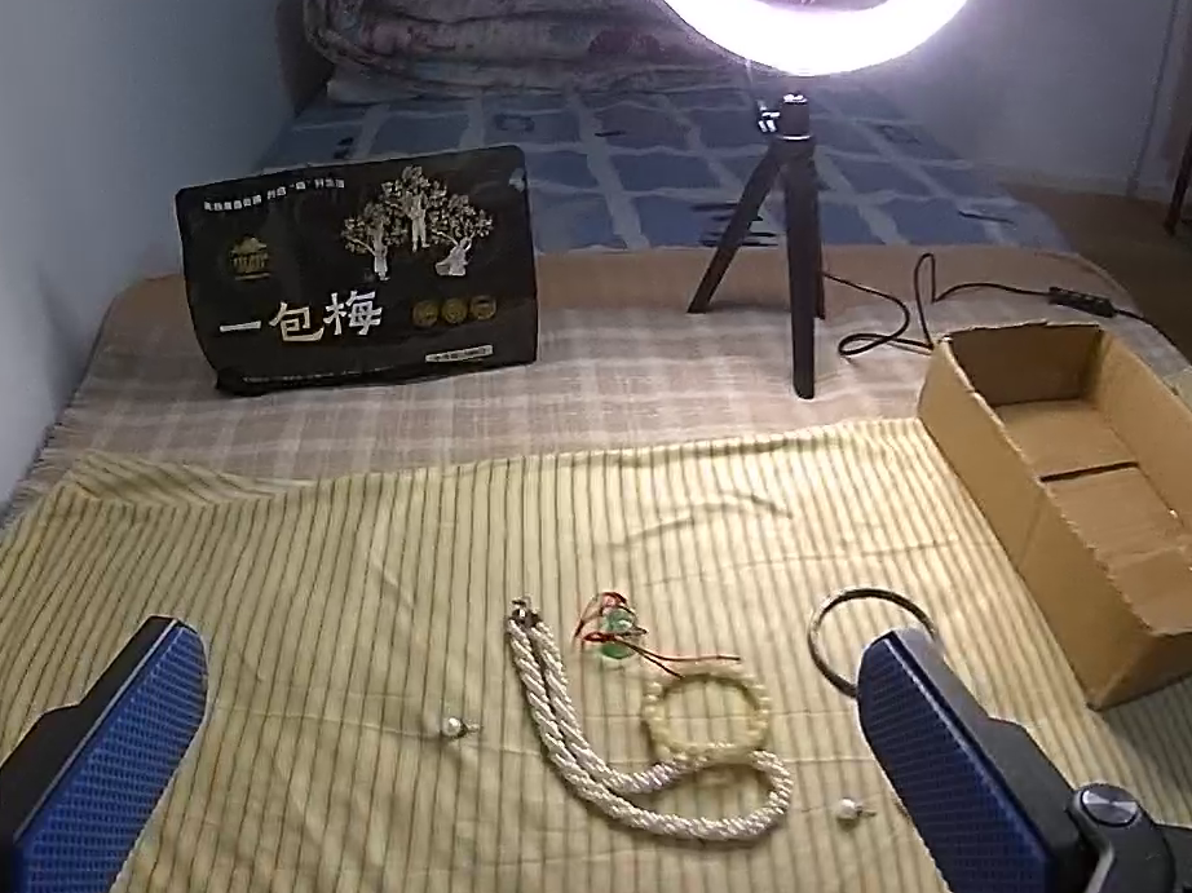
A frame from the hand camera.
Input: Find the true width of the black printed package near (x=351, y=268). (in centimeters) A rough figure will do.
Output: 15 cm wide.
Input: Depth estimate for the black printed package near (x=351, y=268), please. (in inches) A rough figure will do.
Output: The depth is 20 in.
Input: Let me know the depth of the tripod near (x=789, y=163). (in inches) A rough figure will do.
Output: Somewhere near 20 in.
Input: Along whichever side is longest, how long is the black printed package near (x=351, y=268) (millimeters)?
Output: It's about 236 mm long.
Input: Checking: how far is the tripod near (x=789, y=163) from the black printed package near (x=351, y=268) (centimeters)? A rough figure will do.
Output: Straight line: 30 cm.
